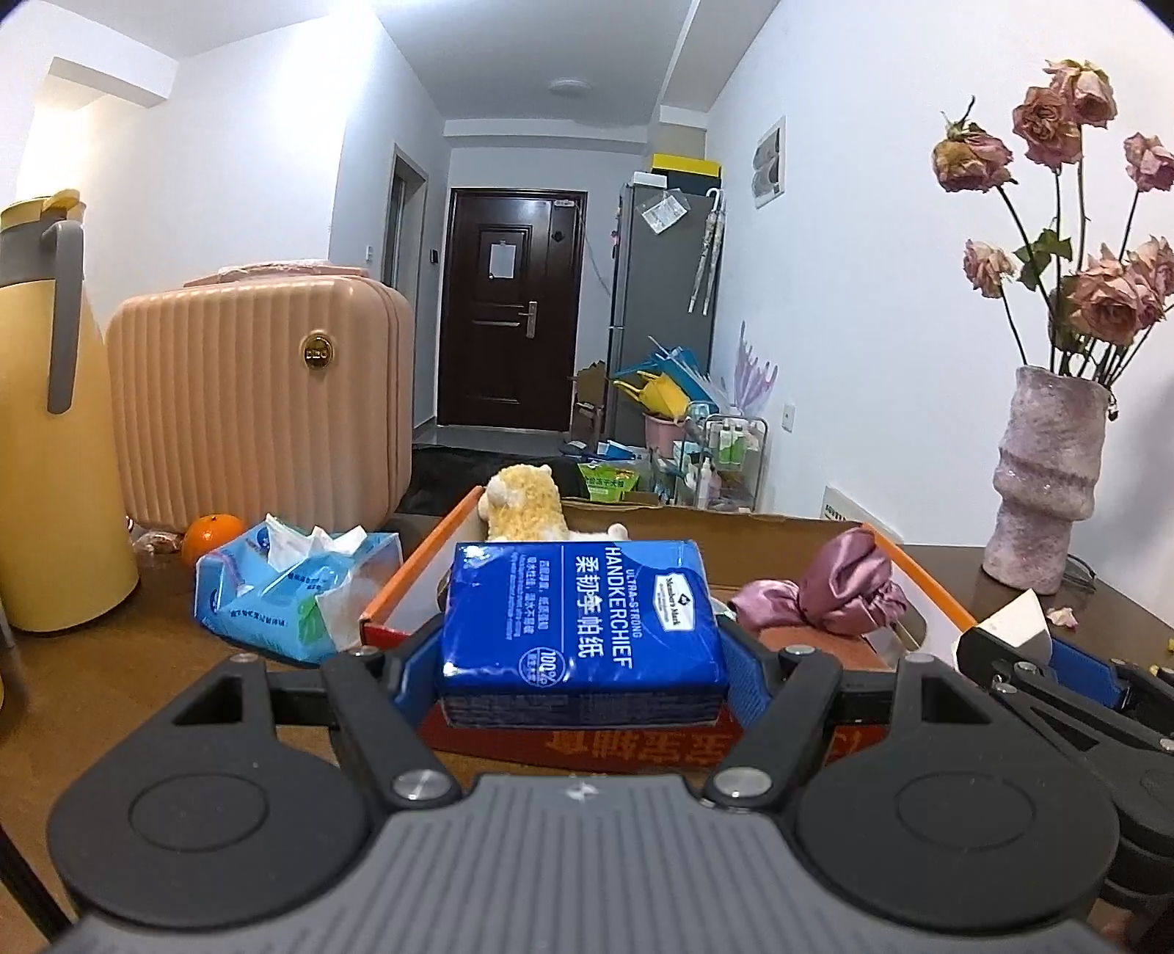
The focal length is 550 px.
Question: With equal real widths, which would appear wider in the image: the blue handkerchief tissue pack near column 580, row 624 or the light blue wipes pack near column 294, row 588?
Answer: the blue handkerchief tissue pack

Question: Suppose the image is rotated so its right edge becomes the top edge. Would the blue handkerchief tissue pack near column 580, row 624 be above or below the pink satin scrunchie?
Answer: below

Question: If the pink satin scrunchie started tipping sideways toward the light blue wipes pack near column 294, row 588, which side of the pink satin scrunchie, right or left as the camera sees it, would need a brace?
Answer: left

Question: To hold on to the part of the pink suitcase near column 257, row 397 with a single half-width crop, which side should I cut away, right or left?
Answer: right

Question: To push the pink suitcase near column 257, row 397 out of the shot without it ever being centred, should the camera turn left or right?
Answer: right

